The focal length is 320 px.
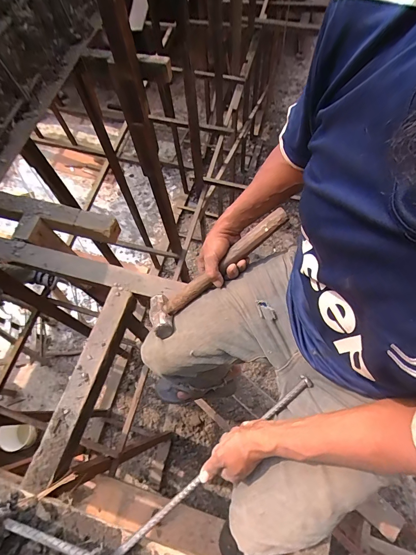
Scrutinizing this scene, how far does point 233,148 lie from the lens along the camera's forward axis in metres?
2.719

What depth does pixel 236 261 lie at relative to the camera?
577 mm

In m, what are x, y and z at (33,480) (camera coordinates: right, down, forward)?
(-0.306, 0.355, 0.556)

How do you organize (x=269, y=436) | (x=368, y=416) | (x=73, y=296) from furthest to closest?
(x=73, y=296), (x=269, y=436), (x=368, y=416)

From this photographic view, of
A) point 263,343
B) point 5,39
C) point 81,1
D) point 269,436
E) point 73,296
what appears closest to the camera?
point 269,436

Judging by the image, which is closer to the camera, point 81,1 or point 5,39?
point 5,39

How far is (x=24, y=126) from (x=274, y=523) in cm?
105.8

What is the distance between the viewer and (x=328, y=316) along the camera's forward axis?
1.265 ft

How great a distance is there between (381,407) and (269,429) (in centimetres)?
15.9

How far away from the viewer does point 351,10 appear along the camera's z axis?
23.5 cm

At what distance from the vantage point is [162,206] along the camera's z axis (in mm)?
1718

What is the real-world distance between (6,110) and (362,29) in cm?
88.5

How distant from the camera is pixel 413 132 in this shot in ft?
0.655

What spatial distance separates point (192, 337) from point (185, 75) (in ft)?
4.533

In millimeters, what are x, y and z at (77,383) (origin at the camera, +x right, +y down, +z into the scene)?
(-257, 209, 625)

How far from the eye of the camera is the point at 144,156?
4.181 ft

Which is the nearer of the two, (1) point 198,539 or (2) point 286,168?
(2) point 286,168

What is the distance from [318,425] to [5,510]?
500 millimetres

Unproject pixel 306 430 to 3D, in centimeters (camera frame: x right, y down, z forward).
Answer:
(13.8, 21.5, 44.8)

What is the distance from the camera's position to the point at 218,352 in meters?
0.581

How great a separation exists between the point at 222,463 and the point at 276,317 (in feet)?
0.795

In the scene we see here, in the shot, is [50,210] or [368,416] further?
[50,210]

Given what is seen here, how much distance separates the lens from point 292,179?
0.516 metres
